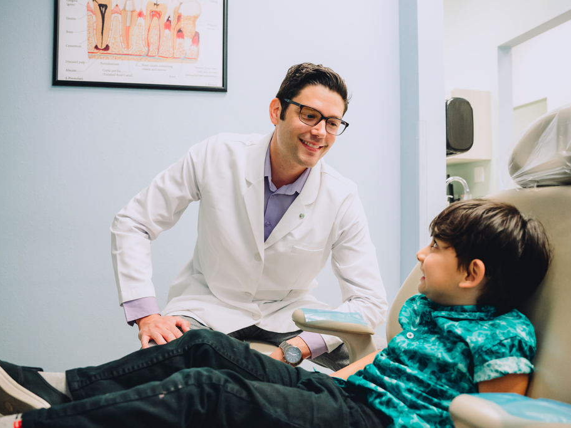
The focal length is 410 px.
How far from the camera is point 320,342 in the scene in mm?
1150

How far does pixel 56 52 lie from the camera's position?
5.66ft

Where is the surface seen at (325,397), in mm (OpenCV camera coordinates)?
(74, 337, 752)

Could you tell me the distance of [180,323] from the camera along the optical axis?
1.05 m

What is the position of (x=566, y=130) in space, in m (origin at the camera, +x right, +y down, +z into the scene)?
(0.54, -0.16, 0.77)

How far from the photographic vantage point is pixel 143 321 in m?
1.11

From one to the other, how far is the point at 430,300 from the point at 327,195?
1.86ft

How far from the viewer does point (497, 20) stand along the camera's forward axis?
10.8ft

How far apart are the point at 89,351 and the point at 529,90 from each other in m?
4.11

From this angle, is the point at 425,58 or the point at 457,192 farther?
the point at 457,192

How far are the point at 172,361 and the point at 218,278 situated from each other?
533 mm

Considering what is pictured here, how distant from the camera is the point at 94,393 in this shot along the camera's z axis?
767 mm

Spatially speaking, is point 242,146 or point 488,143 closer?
point 242,146

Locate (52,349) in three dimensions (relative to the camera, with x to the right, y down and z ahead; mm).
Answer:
(-965, 561, 1734)

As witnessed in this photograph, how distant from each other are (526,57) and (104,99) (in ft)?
12.5

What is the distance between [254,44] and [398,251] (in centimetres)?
120

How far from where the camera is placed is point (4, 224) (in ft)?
5.63

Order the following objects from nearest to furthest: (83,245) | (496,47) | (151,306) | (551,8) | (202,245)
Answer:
(151,306)
(202,245)
(83,245)
(551,8)
(496,47)

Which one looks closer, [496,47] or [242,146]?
[242,146]

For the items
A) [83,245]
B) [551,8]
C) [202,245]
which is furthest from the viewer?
[551,8]

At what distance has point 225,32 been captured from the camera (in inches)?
71.5

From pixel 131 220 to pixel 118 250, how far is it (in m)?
0.10

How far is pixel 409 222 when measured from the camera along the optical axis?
6.42ft
